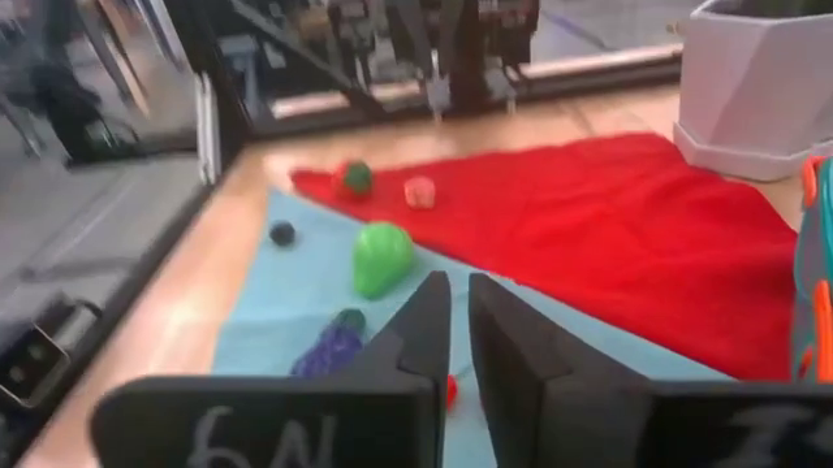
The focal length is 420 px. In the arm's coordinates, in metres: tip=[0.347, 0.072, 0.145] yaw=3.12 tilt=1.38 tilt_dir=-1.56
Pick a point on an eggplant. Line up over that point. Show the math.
Eggplant: pixel (332, 349)
Going straight down, the gripper lands: below the image
Offset right in the image ≈ -0.081 m
Offset up in the image ≈ 0.102 m
Image right, in the arm's axes = (cos(yaw), sin(yaw)) = (cos(3.12), sin(3.12)) = (-1.000, 0.022)
Image up, in the arm's axes = (-sin(yaw), cos(yaw)) = (-0.022, -1.000)
Move = offset right * image right + offset up * image up = -0.081 * (-1.000, 0.022) + 0.102 * (-0.022, -1.000) = (0.079, -0.104) m
New position = tip + move = (0.347, 0.072) + (0.079, -0.104) = (0.426, -0.032) m
Distance to move = sqrt(0.079^2 + (-0.104)^2) = 0.131 m
Lined up already (within 0.02 m)? 0.131 >= 0.02, so no
